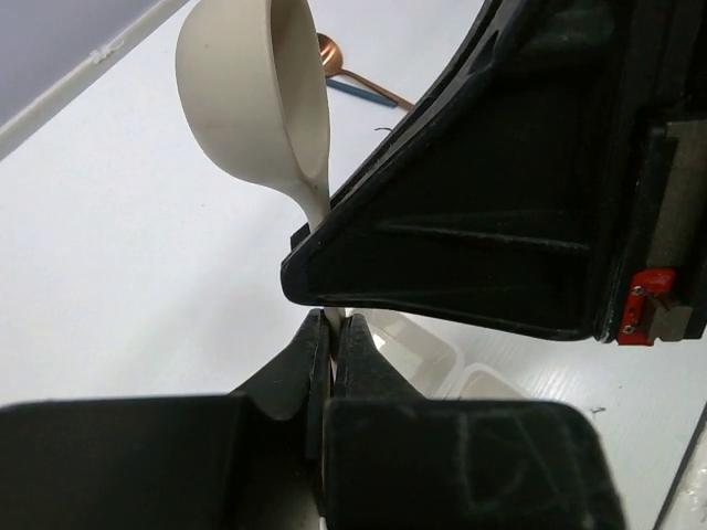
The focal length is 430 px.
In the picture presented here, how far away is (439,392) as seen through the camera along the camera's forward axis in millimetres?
311

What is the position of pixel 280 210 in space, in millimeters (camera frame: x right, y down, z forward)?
(-76, -61, 431)

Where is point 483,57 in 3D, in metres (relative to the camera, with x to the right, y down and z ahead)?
(0.025, -0.042, 0.084)

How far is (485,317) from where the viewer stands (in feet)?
0.36

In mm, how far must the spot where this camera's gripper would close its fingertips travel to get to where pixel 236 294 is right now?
273

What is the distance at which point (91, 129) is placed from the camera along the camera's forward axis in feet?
1.55

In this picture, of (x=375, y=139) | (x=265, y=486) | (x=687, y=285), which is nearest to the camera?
(x=265, y=486)

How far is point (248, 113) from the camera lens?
3.51 inches

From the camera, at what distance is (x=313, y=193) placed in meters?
0.11

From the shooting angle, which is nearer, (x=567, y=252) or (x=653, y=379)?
(x=567, y=252)

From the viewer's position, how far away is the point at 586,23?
7.2 cm

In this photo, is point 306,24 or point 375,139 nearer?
point 306,24

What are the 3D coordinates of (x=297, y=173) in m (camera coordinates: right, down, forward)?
(-0.014, -0.022, 0.100)

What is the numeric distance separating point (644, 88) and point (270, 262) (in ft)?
1.20

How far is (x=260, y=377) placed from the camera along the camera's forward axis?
0.09 m

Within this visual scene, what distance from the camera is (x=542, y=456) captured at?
0.03 meters

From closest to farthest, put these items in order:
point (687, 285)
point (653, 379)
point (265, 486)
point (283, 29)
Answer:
point (265, 486) → point (687, 285) → point (283, 29) → point (653, 379)

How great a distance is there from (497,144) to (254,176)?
0.06 meters

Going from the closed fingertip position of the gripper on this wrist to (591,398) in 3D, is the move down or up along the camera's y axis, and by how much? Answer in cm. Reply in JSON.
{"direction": "down", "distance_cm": 9.1}

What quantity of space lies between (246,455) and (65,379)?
42.0 centimetres

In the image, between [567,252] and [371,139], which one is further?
[371,139]

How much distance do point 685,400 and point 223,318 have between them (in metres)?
0.40

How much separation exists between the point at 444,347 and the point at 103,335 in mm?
303

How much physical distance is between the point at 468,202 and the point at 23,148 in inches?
21.50

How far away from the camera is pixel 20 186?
44.8 cm

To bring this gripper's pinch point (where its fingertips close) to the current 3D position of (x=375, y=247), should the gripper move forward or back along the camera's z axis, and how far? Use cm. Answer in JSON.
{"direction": "back", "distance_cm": 4.0}

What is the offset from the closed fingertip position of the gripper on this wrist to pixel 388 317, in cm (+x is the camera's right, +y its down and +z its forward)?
(3.2, 2.2, 20.7)
